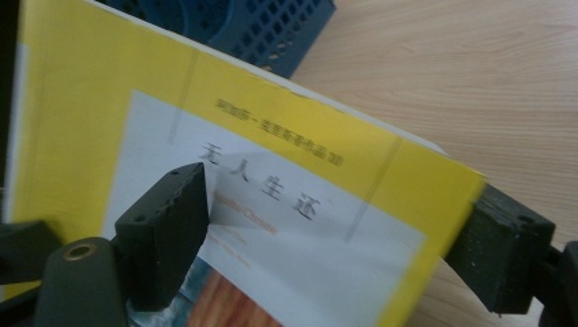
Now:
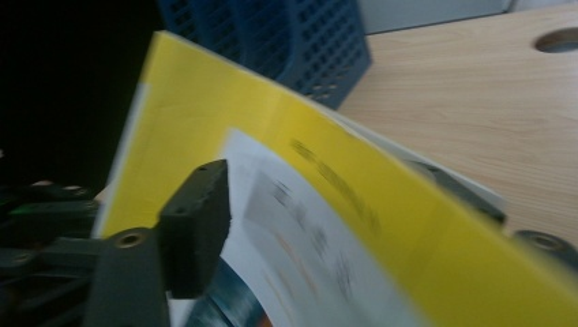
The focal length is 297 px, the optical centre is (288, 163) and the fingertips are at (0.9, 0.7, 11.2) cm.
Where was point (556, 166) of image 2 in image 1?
[536, 82]
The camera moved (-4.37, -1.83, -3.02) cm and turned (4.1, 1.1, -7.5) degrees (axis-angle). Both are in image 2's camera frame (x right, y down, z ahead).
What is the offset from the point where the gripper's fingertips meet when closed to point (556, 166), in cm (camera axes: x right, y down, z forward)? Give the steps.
In image 1: (536, 82)
Lens distortion: small
Without the rotation = (536, 82) rotated by (-4.1, -1.1, 7.5) degrees = (530, 137)
Disparity in y = 137 − 166 = -29 px
Pixels from centre = 137 − 163 = -26 px
Depth = (focal length × move down − pixels from centre × move ahead) / disparity = (297 × (-1.83) − (-26) × (-3.02)) / (-29) = (-543.51 − 78.52) / (-29) = -622.03 / (-29) = 21.4 cm
Right of the camera ≈ 19.5 cm
Down from the camera ≈ 0.3 cm
Offset = (right, down, depth) − fingertips = (19.5, 0.3, 21.4) − (0.9, 0.7, 11.2) = (18.6, -0.4, 10.2) cm
Between the fingers? no
